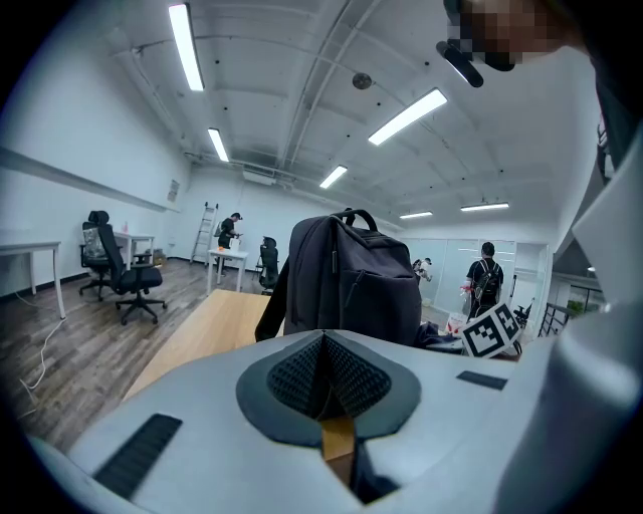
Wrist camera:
Of the surface at (422, 135) and the surface at (320, 209), which is a longer way from the camera?
Answer: The surface at (320, 209)
Judge whether the surface at (256, 158) lies more than 2 meters away from the camera. Reply YES or NO.
Answer: YES
distance camera the surface at (198, 321)
In meters, please.
Answer: 0.43 meters
Report the depth value at the surface at (195, 251). In meters, please.
Answer: 3.65 meters
From the camera, how far is the surface at (226, 278)? In meters, please.
Answer: 3.19 meters
Between the surface at (226, 278) and the surface at (444, 303), how far is it? In meters, please.
Answer: 6.31 meters
How far does the camera sit from the surface at (444, 303)? In meters, please.
Answer: 4.02 meters
